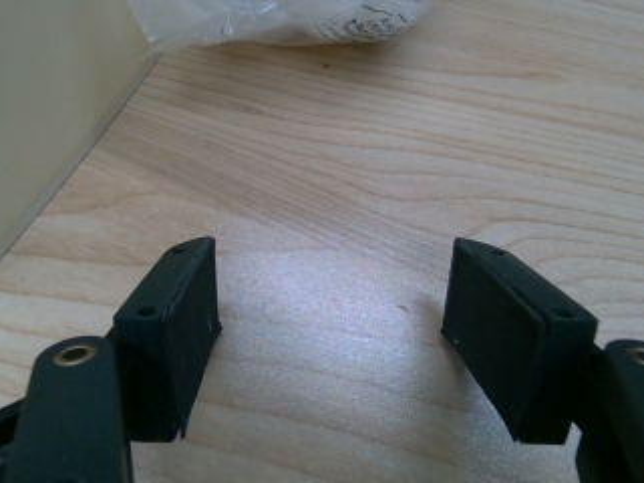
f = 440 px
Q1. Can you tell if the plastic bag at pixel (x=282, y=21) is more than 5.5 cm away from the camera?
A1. yep

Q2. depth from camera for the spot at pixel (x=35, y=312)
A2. 10.4 cm

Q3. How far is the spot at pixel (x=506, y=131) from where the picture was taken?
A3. 14.5 cm

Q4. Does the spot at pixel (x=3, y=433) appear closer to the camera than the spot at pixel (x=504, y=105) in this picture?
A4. yep

